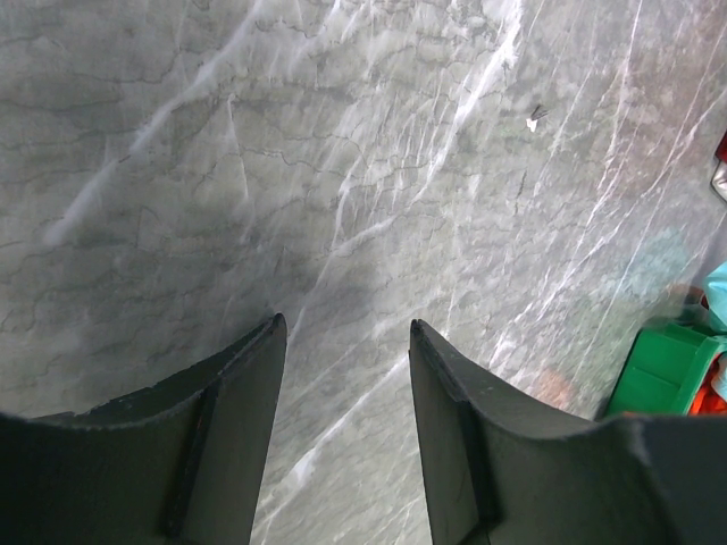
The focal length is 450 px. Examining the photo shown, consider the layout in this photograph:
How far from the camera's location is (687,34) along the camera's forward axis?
28.3 cm

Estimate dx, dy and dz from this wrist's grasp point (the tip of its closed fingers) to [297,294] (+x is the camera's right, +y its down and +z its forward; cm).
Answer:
(-1.6, -1.1, 0.4)

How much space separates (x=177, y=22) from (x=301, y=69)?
35mm

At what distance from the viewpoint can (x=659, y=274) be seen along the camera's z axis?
41.9 centimetres

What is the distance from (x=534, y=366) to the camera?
0.30 metres

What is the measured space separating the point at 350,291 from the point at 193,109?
0.08 meters

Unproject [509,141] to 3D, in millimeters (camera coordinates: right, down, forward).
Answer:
(67, -61, 201)

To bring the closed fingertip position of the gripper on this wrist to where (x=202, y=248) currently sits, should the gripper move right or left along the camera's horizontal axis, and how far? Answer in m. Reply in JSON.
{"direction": "left", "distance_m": 0.040}

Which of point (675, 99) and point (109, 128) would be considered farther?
point (675, 99)

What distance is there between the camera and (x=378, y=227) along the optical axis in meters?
0.17

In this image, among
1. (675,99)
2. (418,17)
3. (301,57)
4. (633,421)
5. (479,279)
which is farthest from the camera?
(675,99)

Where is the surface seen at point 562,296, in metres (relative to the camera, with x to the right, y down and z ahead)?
(0.134, 0.014, 0.294)

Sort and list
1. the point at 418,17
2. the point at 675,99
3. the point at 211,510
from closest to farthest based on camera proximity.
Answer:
the point at 211,510 → the point at 418,17 → the point at 675,99

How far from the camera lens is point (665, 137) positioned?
316 mm

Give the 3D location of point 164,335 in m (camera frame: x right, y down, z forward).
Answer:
(-0.057, 0.017, 0.128)

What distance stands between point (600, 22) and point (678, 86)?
133 mm

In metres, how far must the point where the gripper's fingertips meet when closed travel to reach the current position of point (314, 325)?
0.02

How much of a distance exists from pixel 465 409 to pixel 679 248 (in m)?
0.47

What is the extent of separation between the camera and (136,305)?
12.0 cm

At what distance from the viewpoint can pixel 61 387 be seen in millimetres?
115

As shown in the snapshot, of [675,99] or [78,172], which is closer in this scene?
[78,172]

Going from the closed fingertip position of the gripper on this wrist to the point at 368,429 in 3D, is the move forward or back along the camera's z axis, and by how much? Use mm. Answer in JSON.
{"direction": "forward", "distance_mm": 57}

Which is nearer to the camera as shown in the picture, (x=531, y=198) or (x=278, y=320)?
(x=278, y=320)

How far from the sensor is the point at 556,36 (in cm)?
19.8

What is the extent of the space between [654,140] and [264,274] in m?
0.30

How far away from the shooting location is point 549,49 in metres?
0.20

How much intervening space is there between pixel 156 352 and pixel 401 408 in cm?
12.6
